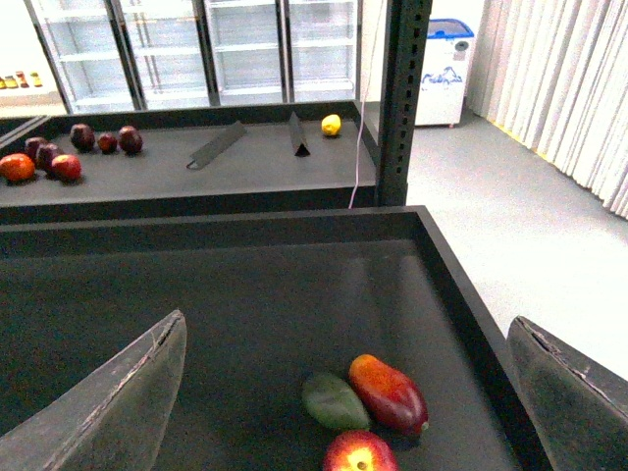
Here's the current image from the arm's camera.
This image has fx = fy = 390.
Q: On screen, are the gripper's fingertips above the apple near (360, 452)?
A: Yes.
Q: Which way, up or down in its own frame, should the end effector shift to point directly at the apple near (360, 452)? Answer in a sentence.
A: In the gripper's own frame, pointing straight at the apple near (360, 452) requires the gripper to move down.
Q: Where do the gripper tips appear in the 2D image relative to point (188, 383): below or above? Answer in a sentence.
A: The gripper tips appear above point (188, 383) in the 2D image.
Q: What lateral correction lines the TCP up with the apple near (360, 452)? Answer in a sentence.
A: The arm's lateral step to align the jaws with the apple near (360, 452) is 1.6in to the right.
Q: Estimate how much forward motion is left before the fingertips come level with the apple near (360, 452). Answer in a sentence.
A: To be level with the apple near (360, 452), the gripper must still advance 6.5in.
